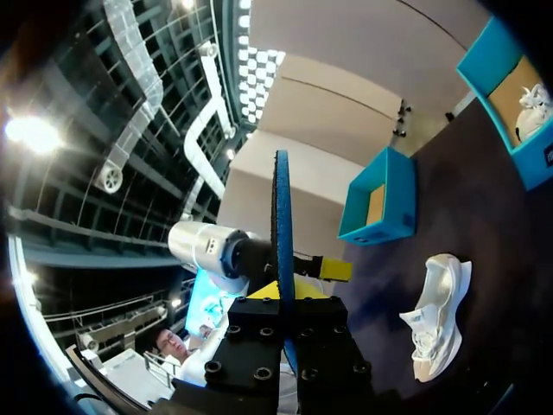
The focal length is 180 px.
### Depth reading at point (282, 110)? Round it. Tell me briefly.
Approximately 207 cm.

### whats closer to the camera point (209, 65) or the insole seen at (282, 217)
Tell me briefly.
The insole seen at (282, 217), I think.

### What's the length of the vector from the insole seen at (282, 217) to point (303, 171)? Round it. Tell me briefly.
roughly 193 cm

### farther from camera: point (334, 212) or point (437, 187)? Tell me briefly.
My answer is point (334, 212).

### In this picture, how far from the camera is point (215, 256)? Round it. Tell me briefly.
Roughly 29 cm from the viewpoint.

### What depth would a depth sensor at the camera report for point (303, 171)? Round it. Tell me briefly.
I'd say 197 cm.

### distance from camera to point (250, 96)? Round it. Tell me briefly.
Somewhere near 550 cm.

